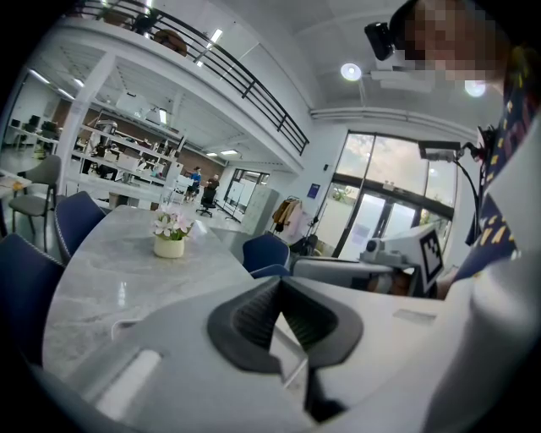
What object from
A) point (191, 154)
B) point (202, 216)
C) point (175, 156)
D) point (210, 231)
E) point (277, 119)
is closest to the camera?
point (210, 231)

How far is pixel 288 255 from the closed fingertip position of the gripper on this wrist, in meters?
0.93

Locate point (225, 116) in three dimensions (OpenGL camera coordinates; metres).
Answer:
(-1.082, 2.085, -2.178)

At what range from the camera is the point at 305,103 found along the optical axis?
3566mm

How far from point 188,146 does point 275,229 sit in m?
5.21

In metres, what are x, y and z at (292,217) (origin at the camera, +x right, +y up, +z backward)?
(0.435, -0.066, -3.412)

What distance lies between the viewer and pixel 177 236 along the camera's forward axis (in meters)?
0.43

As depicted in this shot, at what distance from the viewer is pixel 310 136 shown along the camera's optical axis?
4218 millimetres

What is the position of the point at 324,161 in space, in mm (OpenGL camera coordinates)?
(1511, 1735, -3761)

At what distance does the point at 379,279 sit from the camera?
10.2 cm

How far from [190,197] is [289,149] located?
14.427ft

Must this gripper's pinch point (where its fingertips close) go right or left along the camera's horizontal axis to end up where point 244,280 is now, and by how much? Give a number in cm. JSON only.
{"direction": "left", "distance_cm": 14.8}

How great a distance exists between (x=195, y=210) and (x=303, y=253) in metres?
3.88

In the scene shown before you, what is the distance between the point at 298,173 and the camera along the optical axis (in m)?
4.14

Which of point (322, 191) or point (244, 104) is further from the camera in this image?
point (322, 191)

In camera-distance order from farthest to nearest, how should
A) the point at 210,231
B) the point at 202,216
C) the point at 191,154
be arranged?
the point at 191,154, the point at 202,216, the point at 210,231

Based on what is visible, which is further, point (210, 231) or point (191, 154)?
point (191, 154)

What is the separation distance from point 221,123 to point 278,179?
102.52 inches

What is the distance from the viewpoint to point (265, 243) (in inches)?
43.91

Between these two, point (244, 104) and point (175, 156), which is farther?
point (244, 104)

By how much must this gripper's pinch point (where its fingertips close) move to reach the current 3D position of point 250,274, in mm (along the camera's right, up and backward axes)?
(-139, -244, -490)

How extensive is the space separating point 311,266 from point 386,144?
4.97 metres

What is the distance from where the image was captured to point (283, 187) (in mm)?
4381

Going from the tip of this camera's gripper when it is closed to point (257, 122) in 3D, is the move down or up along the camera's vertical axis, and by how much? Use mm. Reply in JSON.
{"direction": "up", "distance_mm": 2189}

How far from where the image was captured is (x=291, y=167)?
153.57 inches

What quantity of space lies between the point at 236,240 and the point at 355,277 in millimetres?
3352

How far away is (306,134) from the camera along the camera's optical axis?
4.08 metres
